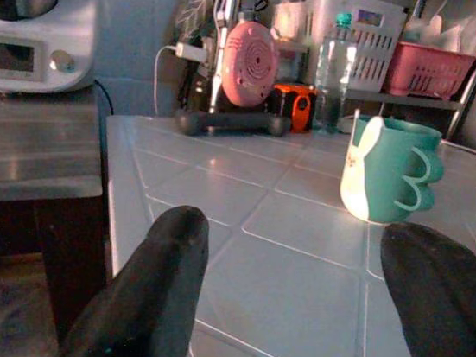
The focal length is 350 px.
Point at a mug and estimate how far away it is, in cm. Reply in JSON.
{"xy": [388, 170], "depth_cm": 31.3}
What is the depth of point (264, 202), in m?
0.364
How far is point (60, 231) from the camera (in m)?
0.369
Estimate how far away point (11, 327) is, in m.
0.753
